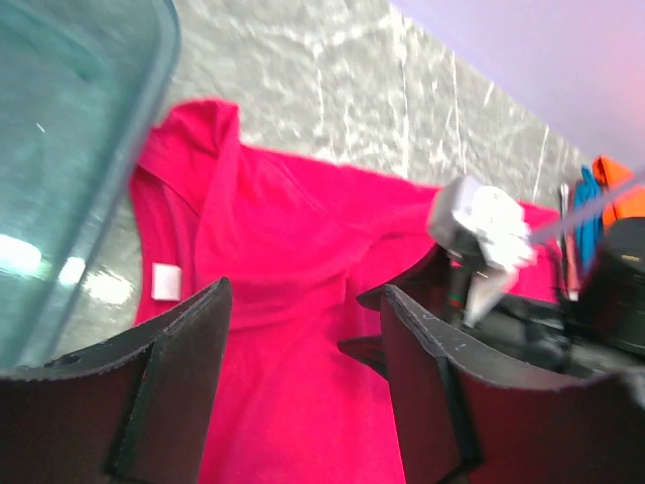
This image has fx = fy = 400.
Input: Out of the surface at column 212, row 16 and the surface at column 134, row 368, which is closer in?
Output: The surface at column 134, row 368
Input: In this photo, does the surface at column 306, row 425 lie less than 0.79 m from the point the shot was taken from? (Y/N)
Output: Y
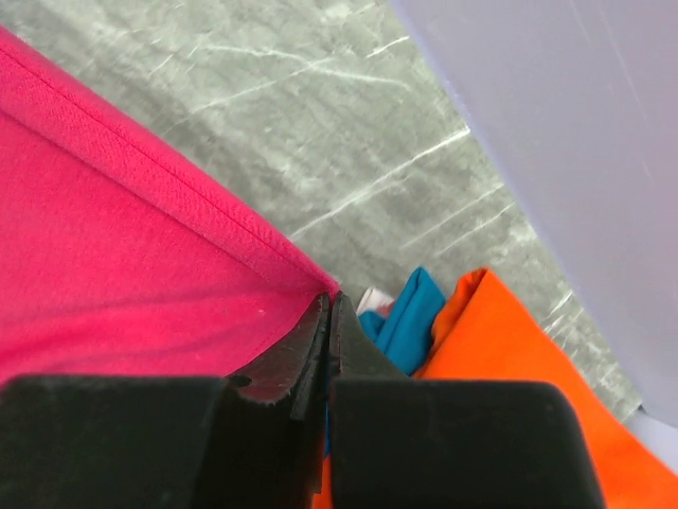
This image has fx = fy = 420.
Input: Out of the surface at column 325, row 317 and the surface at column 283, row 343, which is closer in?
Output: The surface at column 283, row 343
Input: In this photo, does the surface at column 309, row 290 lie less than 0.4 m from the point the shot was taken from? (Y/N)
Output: Y
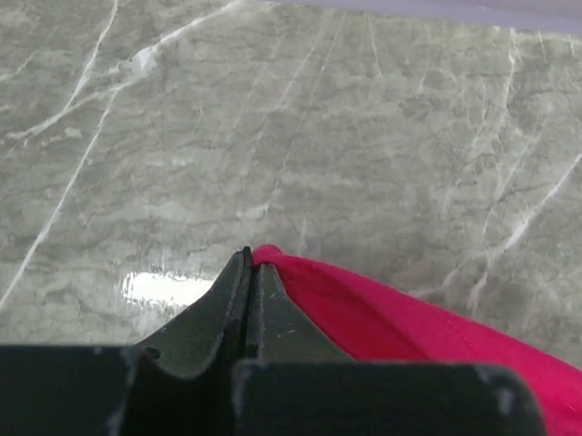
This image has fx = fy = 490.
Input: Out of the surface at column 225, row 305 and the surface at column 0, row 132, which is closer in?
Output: The surface at column 225, row 305
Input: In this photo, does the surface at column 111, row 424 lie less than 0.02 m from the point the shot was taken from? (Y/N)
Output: N
